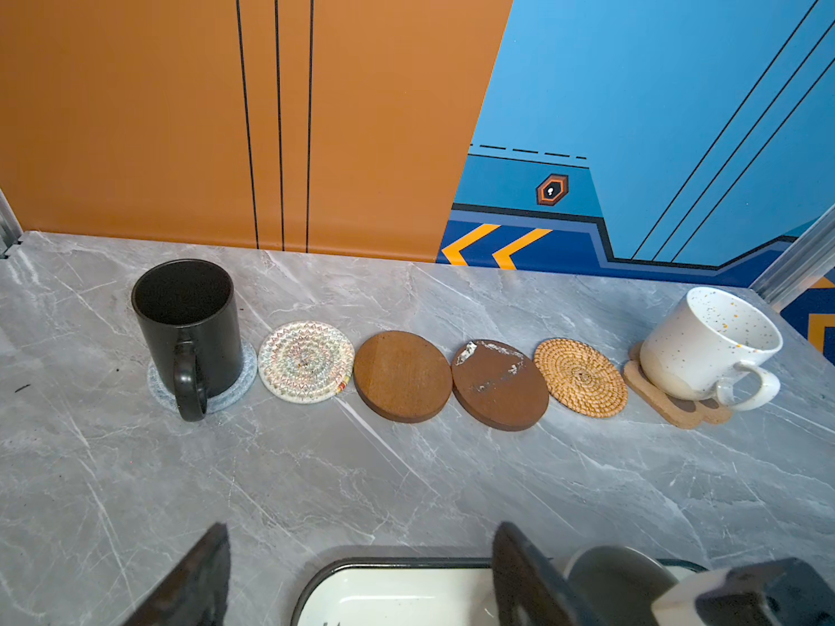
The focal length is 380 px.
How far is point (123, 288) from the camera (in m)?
0.454
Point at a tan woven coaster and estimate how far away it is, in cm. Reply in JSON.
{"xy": [584, 380], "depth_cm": 44.3}
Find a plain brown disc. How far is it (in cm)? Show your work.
Pixel: (400, 368)
Endpoints: (354, 377), (451, 377)
Span in the image = 451 - 354 = 97 px
Physical span ≈ 10.7 cm
Distance from the camera = focal length * physical span / span in the image = 380 * 10.7 / 97 = 41.9 cm
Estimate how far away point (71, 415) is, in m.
0.345
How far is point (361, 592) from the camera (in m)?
0.277
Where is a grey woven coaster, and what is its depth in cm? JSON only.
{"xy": [217, 403], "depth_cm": 36.4}
